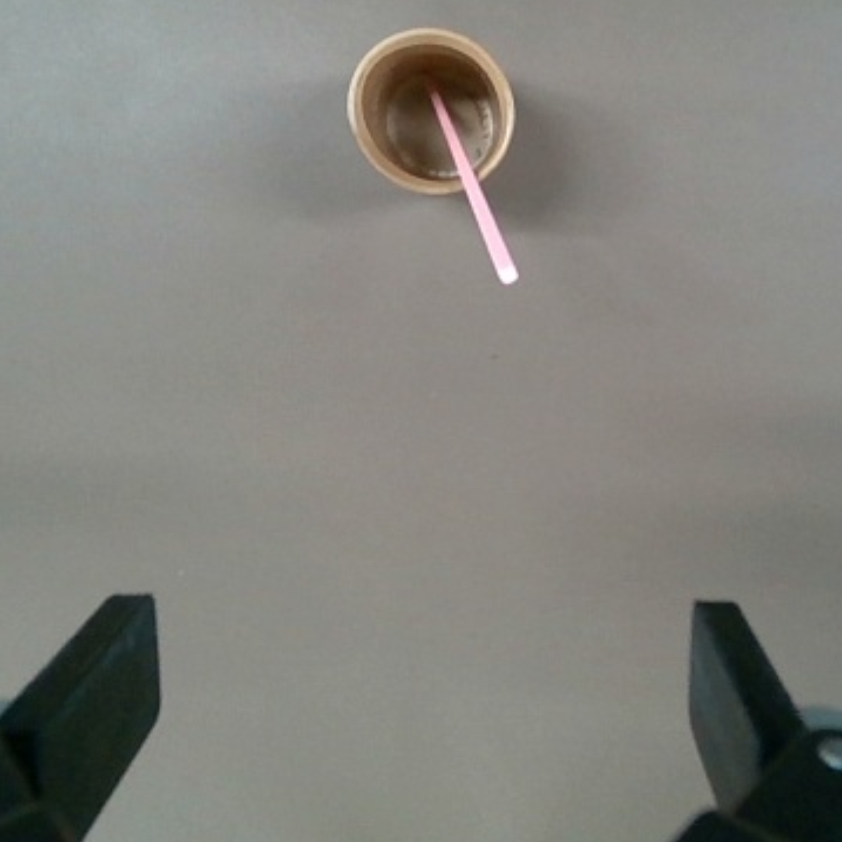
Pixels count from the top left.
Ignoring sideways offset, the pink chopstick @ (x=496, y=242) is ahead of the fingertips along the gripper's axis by 255 mm.
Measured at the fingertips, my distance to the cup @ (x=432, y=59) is 373 mm.
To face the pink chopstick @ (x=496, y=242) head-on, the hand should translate 14 mm to the right and 53 mm up.
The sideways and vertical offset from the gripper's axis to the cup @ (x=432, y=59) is 19 mm to the left and 146 mm up.
